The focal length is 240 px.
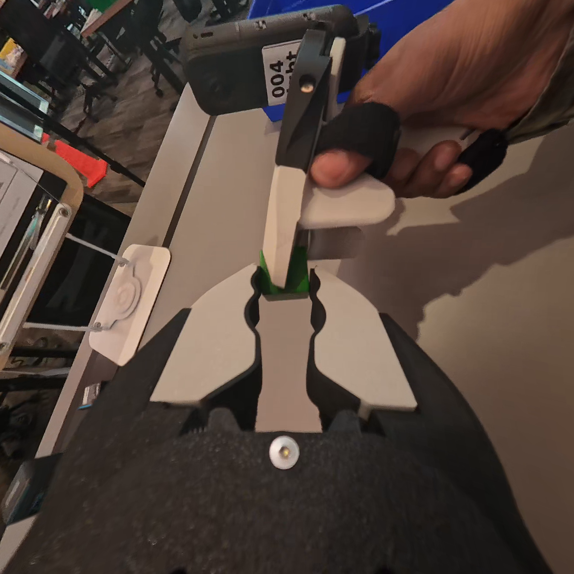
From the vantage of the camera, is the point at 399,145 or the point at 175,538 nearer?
the point at 175,538

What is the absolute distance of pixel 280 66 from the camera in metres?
0.157

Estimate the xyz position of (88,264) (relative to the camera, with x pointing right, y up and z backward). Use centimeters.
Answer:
(-86.4, 9.7, -105.0)

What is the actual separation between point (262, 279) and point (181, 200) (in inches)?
17.89

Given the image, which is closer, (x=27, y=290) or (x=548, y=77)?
(x=548, y=77)

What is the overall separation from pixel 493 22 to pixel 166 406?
0.605 ft

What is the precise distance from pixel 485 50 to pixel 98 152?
4.673ft

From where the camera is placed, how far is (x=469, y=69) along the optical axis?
0.108 m

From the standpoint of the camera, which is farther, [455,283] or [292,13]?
[455,283]

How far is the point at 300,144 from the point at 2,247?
1.351ft

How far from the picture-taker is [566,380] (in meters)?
0.185

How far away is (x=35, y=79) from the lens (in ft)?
9.730

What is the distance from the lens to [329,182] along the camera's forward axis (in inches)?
4.45

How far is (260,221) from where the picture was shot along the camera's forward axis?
37.8 centimetres

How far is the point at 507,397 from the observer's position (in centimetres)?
19.6

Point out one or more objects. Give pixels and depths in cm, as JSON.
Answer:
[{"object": "green cube", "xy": [298, 279], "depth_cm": 12.8}]

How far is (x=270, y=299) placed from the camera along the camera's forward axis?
13.9 centimetres

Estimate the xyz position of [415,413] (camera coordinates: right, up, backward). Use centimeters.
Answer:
(3.3, -3.2, -6.2)
